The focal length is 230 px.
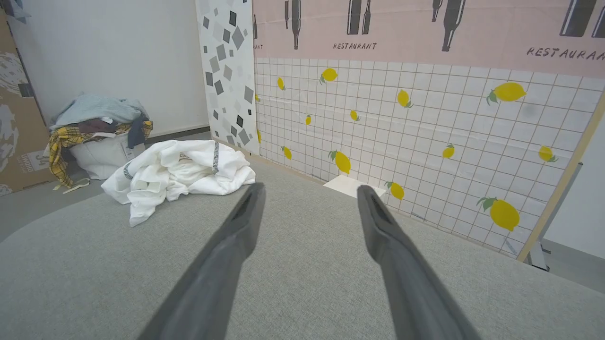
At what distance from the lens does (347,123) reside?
0.96 metres

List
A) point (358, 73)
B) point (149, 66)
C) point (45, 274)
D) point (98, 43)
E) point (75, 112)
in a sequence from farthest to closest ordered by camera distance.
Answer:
point (149, 66) → point (98, 43) → point (75, 112) → point (358, 73) → point (45, 274)

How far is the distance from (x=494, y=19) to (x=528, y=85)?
0.643ft

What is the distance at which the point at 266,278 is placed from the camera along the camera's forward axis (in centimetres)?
27.6

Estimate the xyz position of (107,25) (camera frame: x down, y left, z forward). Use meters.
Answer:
(-0.899, 1.209, 1.374)

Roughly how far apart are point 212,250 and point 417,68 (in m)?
0.86

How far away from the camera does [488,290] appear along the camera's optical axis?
0.27 meters

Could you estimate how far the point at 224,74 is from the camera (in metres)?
1.38

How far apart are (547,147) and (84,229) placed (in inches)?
41.21

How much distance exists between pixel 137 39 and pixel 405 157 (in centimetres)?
182.1

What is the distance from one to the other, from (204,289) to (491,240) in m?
0.96

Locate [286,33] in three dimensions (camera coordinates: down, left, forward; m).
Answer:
(-0.602, 0.066, 1.013)

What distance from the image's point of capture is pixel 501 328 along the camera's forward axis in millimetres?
223

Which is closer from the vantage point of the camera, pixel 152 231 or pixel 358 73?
pixel 152 231

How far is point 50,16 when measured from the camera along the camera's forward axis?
117.4 cm

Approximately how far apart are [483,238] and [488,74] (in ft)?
1.71

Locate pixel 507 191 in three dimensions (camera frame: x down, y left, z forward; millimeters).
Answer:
(66, -620, 678)

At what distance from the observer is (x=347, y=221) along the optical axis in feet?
1.27

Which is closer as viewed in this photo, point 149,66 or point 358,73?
point 358,73

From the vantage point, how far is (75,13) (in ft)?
4.10

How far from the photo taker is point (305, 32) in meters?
0.96

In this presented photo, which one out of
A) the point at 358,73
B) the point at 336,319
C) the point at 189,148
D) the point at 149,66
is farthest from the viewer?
the point at 149,66

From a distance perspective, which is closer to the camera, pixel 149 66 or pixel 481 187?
pixel 481 187
